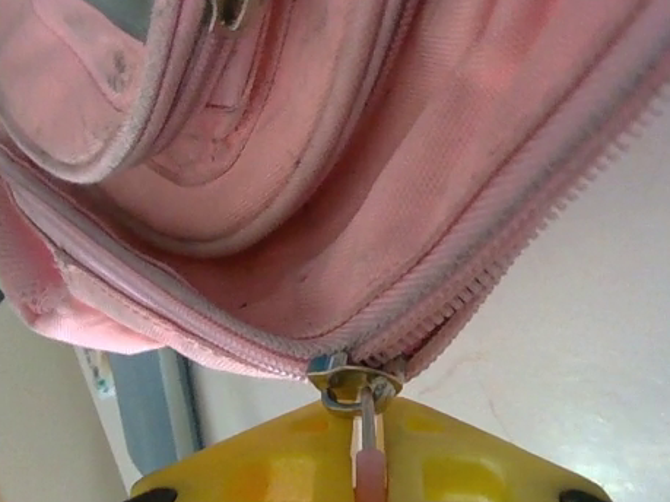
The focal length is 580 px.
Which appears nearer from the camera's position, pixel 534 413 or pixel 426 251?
pixel 426 251

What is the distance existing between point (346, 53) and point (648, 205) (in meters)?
0.09

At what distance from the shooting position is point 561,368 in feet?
0.57

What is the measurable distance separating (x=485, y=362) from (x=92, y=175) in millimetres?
137

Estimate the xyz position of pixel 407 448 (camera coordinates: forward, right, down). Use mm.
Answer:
(75, 9, 25)

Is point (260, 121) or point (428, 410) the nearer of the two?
point (428, 410)

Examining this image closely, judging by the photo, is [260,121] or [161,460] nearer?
[260,121]

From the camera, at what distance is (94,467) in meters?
0.78

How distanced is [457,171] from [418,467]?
53 millimetres

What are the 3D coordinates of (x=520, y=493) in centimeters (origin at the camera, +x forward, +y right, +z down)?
(6.4, 2.1, 2.7)

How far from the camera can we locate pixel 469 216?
99 mm

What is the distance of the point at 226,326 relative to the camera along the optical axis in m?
0.12

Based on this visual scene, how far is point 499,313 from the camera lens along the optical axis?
0.19 metres

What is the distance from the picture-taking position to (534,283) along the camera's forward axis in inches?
6.77

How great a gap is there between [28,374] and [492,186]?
80.8cm

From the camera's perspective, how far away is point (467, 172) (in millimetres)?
101

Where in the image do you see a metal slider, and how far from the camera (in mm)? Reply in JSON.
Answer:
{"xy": [353, 378], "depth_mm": 99}

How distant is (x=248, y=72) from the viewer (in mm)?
126
